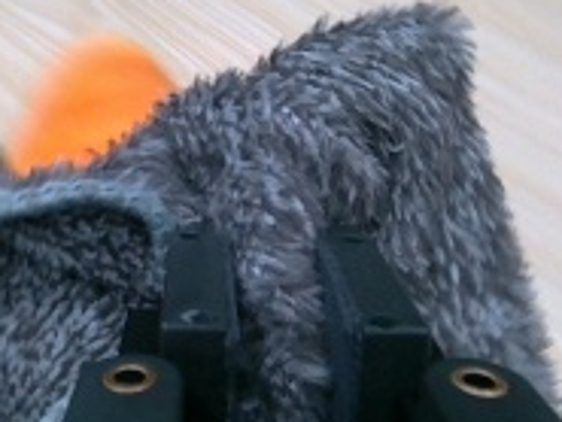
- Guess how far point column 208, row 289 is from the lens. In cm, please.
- 7.7 cm
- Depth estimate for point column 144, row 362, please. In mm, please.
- 69 mm
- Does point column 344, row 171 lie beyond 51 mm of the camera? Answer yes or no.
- Yes
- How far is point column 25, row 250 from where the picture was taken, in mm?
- 98 mm
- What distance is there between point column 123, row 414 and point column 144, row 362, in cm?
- 0.8 cm
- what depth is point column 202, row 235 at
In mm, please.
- 91 mm
